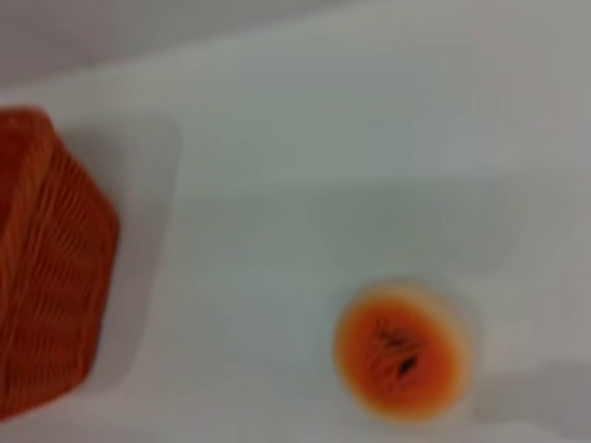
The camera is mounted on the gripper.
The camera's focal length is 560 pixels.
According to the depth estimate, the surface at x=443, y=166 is 33 cm from the camera.
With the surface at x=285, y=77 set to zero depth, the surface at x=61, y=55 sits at 9 cm.
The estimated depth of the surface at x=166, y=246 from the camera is 41 cm.
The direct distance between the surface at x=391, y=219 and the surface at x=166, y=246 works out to 17 cm.
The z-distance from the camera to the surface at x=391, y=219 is 34 cm.
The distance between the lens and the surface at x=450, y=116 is 34 cm.
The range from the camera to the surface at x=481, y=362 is 30 cm.
